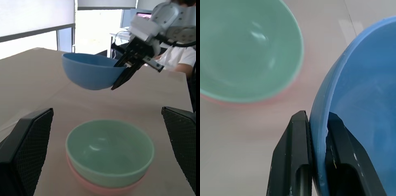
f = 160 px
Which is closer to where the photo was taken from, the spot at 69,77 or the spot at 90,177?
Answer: The spot at 90,177.
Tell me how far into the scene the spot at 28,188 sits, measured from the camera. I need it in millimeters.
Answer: 66 mm.
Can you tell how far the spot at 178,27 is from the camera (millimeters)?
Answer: 300 mm.
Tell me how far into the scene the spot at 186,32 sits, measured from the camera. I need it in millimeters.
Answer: 306 mm.
